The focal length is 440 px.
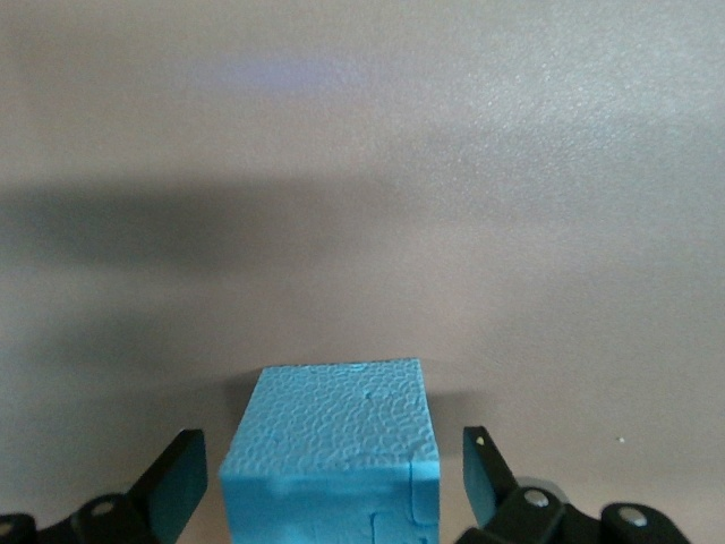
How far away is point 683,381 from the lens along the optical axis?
16.6 cm

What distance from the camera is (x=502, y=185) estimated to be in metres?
0.149

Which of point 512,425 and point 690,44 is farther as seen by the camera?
point 512,425

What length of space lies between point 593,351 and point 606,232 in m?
0.045

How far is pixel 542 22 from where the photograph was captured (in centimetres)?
13.6

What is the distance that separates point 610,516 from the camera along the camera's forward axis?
9.6 centimetres

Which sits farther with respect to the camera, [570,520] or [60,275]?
[60,275]

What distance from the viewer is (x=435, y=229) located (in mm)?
153

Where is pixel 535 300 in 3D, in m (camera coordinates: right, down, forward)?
(0.062, 0.010, 0.159)

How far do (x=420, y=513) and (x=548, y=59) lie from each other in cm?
14.0

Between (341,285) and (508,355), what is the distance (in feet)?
0.222

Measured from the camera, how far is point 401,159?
14.7cm

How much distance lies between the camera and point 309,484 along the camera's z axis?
0.111 meters

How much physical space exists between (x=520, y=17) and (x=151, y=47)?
118mm

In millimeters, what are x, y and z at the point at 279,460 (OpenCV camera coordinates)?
(-23, 49, 116)

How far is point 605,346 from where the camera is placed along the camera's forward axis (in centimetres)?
16.3

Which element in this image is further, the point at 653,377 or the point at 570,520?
the point at 653,377
